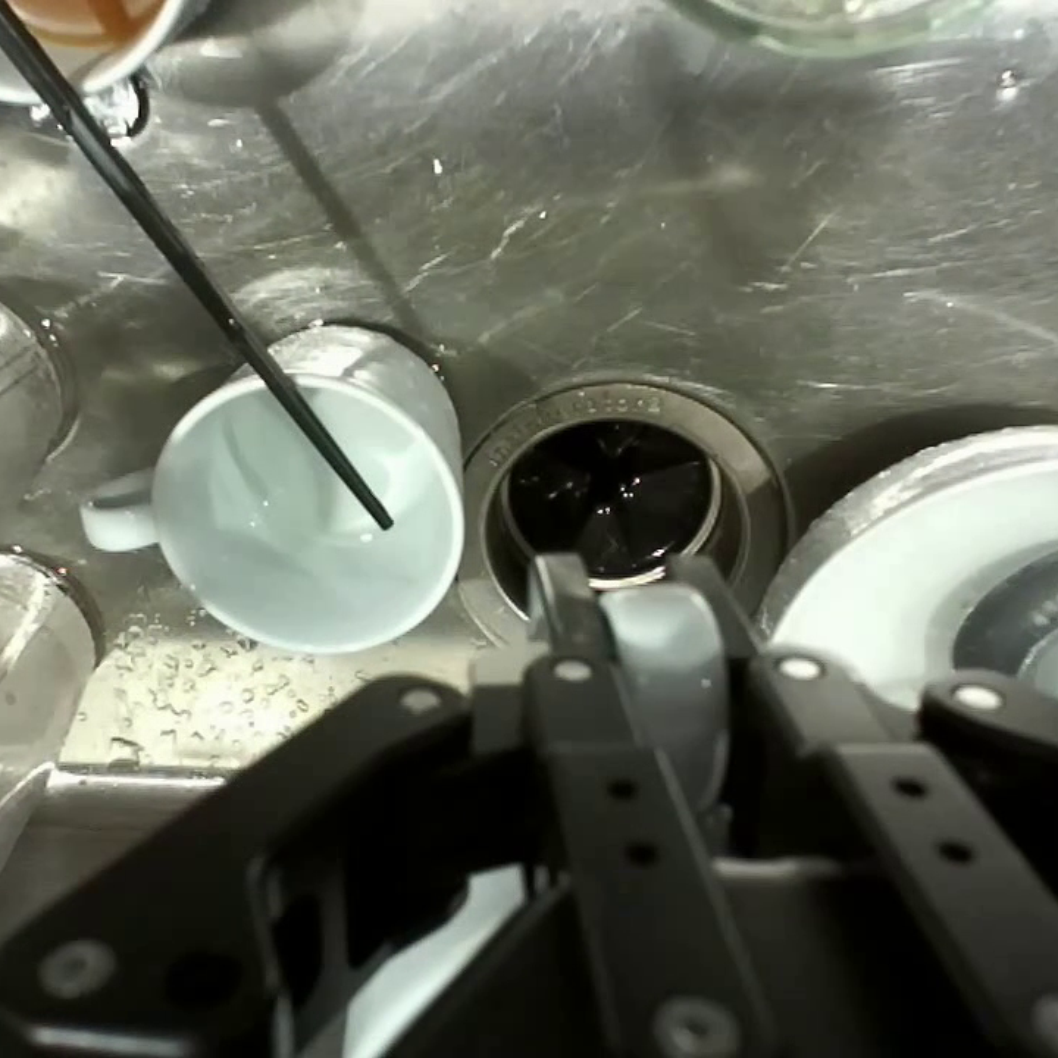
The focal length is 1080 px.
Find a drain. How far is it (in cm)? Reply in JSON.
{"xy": [616, 475], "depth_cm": 37.9}
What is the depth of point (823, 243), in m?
0.316
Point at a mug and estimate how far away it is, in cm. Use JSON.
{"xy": [322, 582], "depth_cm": 32.1}
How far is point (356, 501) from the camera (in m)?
0.303
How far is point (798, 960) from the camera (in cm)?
8.6
